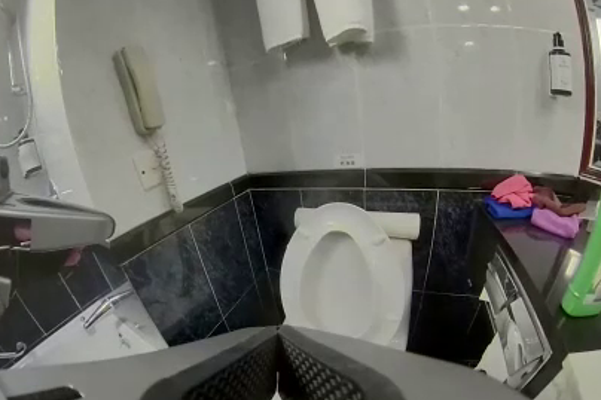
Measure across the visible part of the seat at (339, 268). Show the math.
Actual size ≈ 33.0 cm
Endpoints: (285, 256), (405, 283)
Size in the image = √((405 − 285)² + (283 − 256)²) = 123 px
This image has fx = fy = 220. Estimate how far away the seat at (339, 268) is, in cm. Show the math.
Distance from the camera = focal length × actual size ÷ size in the image = 220 × 33.0 ÷ 123 = 59.0 cm
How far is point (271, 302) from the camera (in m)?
1.153
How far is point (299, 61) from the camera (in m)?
0.627
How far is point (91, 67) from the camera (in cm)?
36.7
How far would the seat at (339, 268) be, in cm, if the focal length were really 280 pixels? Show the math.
Distance from the camera = focal length × actual size ÷ size in the image = 280 × 33.0 ÷ 123 = 75.1 cm
